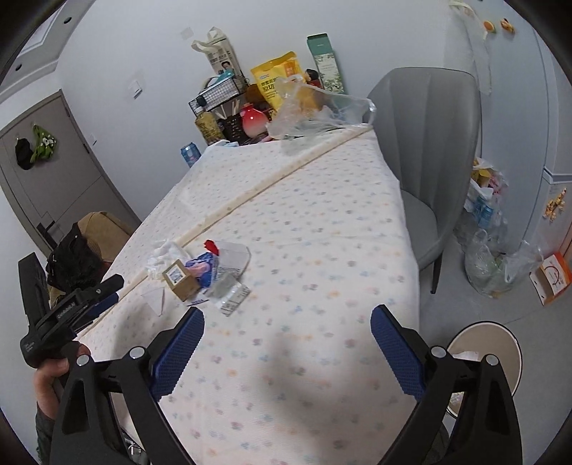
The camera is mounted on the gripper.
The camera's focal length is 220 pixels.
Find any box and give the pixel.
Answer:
(181, 277)
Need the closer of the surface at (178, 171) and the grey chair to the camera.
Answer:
The grey chair.
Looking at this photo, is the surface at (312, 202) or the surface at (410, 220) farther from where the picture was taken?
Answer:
The surface at (410, 220).
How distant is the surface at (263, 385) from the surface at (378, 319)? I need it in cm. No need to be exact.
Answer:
Approximately 12 centimeters.
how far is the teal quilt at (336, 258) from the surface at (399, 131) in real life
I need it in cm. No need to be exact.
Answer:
No teal quilt in view.
